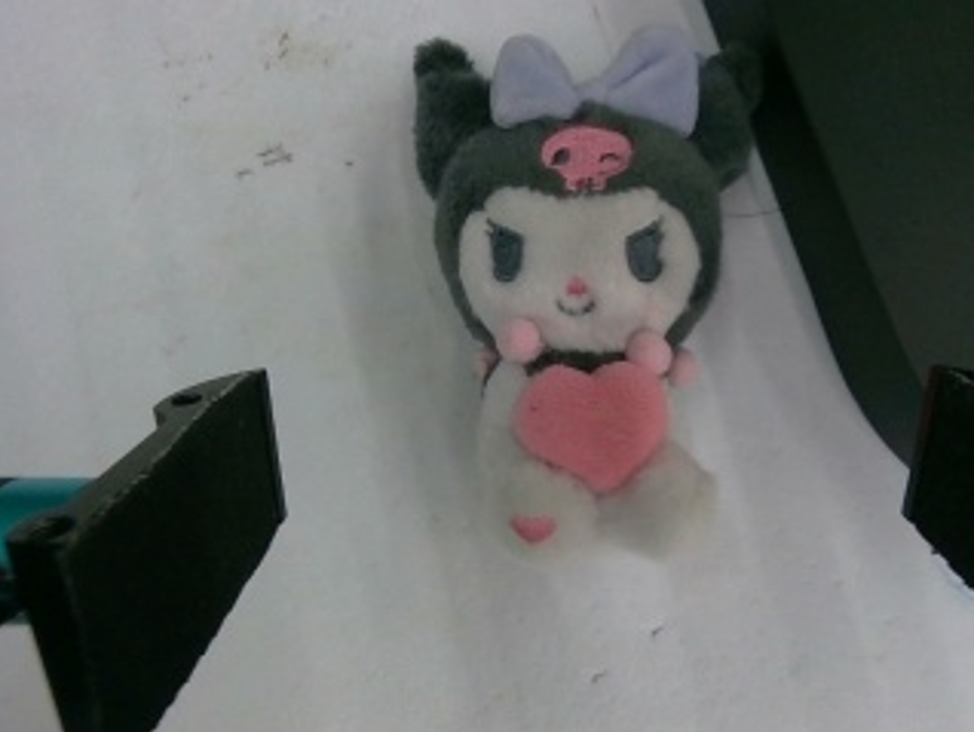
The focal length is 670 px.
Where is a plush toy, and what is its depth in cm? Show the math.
Location: (577, 173)
Opposite edges: (586, 83), (601, 536)
Size in the image = √((601 - 586)² + (536 - 83)²) = 453 px
Physical size ≈ 9.6 cm
Depth = focal length × physical size / size in the image = 670 × 9.6 / 453 = 14.2 cm
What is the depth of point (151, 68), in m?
0.19
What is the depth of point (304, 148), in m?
0.18
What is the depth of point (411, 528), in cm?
17.5
